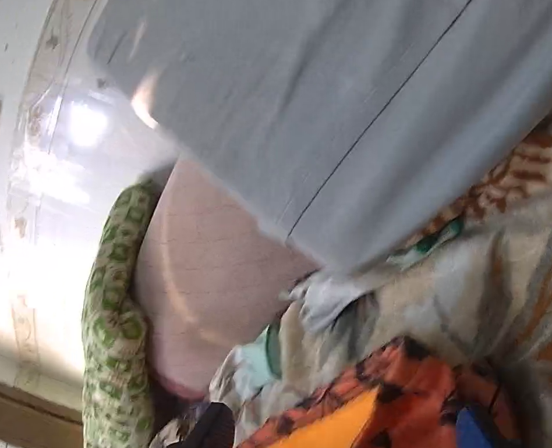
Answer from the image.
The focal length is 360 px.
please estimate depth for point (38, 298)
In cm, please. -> 89.5 cm
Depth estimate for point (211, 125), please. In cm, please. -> 23.8 cm
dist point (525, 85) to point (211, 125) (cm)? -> 19.0 cm
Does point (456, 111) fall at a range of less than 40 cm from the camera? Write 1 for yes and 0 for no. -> 1
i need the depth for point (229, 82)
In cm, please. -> 22.7 cm
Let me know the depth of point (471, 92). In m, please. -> 0.151 m
